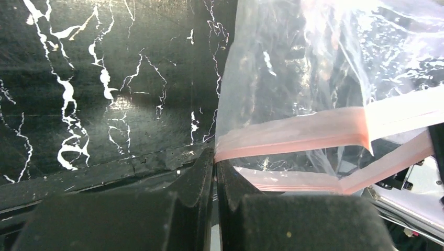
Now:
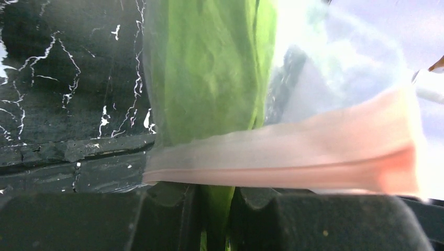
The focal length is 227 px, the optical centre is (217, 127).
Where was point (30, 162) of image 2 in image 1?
[140, 173]
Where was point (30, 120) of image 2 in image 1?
[134, 134]
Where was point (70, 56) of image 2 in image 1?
[156, 69]
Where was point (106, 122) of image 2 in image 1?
[196, 127]
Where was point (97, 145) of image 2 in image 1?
[192, 152]
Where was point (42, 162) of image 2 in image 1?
[149, 172]
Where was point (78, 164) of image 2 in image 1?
[178, 172]
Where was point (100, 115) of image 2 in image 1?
[190, 122]
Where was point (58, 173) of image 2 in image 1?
[163, 182]
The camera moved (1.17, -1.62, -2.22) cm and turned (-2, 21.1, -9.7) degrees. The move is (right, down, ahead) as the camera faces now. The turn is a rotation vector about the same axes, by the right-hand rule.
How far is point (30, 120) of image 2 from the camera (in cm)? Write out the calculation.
Same point in image 1: (134, 134)
Lens distortion: small
With the camera's turn undone = (134, 134) rotated by (2, -21.1, 9.7) degrees = (19, 101)
Disparity in y = 101 - 120 = -19 px
Pixels from centre = 101 - 127 = -26 px
Depth = (focal length * move down - pixels from centre * move ahead) / disparity = (227 * (-1.62) - (-26) * (-2.22)) / (-19) = (-367.74 - 57.72) / (-19) = -425.46 / (-19) = 22.4 cm
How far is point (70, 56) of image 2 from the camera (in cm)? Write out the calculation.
Same point in image 1: (156, 69)
Lens distortion: small
With the camera's turn undone = (156, 69) rotated by (2, -21.1, 9.7) degrees = (65, 29)
Disparity in y = 29 - 56 = -27 px
Pixels from centre = 29 - 127 = -98 px
Depth = (focal length * move down - pixels from centre * move ahead) / disparity = (227 * (-1.62) - (-98) * (-2.22)) / (-27) = (-367.74 - 217.56) / (-27) = -585.3 / (-27) = 21.7 cm
